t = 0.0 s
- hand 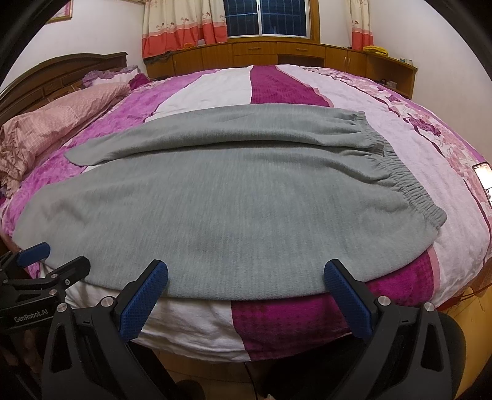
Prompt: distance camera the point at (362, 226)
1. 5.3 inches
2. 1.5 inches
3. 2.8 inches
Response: 1.

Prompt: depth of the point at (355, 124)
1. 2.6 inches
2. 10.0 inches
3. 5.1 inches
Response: 2.

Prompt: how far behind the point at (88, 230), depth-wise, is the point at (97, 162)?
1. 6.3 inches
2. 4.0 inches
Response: 2.

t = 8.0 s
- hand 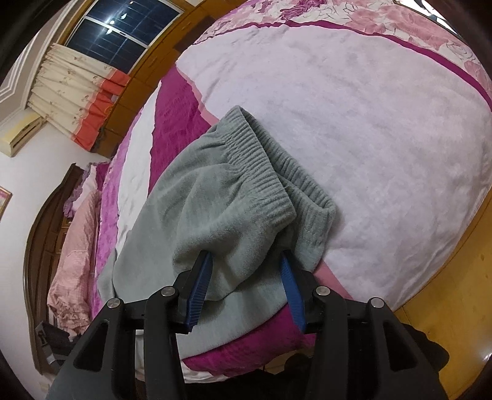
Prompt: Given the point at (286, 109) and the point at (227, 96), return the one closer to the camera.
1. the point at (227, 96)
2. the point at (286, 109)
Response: 2.

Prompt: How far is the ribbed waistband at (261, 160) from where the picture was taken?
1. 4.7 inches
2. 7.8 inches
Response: 1.

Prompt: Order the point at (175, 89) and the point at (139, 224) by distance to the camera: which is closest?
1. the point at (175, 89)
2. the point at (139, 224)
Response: 2.

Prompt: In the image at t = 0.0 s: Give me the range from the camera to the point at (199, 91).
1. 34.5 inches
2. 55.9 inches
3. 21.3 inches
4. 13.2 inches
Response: 3.

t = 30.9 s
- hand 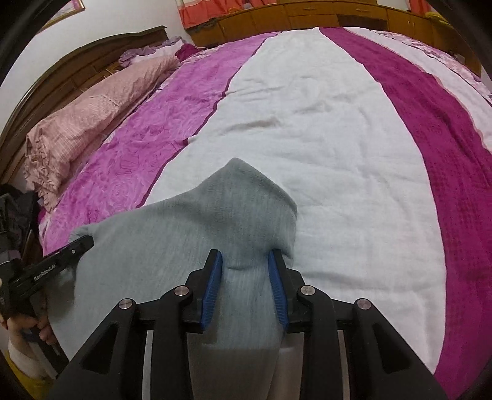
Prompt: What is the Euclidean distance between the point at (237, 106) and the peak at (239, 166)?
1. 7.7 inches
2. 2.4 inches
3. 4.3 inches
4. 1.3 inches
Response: 1.

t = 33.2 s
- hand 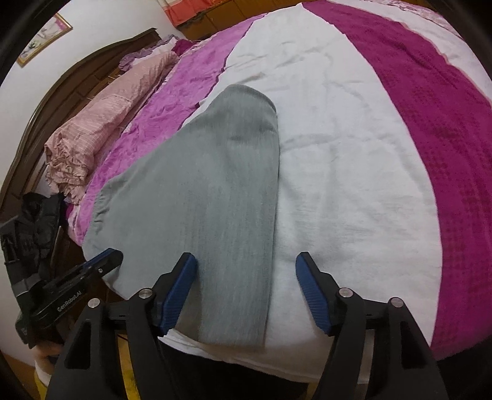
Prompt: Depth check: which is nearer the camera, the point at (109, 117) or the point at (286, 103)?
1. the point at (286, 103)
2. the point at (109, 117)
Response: 1.

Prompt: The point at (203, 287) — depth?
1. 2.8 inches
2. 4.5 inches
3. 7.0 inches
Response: 2.

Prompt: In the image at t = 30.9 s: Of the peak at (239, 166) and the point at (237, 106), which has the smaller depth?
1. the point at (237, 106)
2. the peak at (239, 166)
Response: 2.

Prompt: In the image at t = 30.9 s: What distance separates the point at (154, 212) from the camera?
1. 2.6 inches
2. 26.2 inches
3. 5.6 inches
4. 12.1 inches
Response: 3.

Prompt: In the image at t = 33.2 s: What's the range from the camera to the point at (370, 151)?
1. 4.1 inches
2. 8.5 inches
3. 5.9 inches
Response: 1.

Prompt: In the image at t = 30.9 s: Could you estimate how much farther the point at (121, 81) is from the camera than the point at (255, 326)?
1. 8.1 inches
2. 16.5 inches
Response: 2.

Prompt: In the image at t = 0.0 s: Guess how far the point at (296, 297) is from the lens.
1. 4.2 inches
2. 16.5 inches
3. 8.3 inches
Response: 1.

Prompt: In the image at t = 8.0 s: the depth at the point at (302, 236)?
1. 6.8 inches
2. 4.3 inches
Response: 2.

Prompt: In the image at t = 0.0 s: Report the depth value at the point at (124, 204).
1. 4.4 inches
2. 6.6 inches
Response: 2.

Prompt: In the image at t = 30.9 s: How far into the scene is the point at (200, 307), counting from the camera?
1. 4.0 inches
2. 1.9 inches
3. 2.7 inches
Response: 3.

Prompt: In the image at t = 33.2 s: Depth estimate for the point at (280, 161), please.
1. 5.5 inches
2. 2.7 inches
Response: 1.

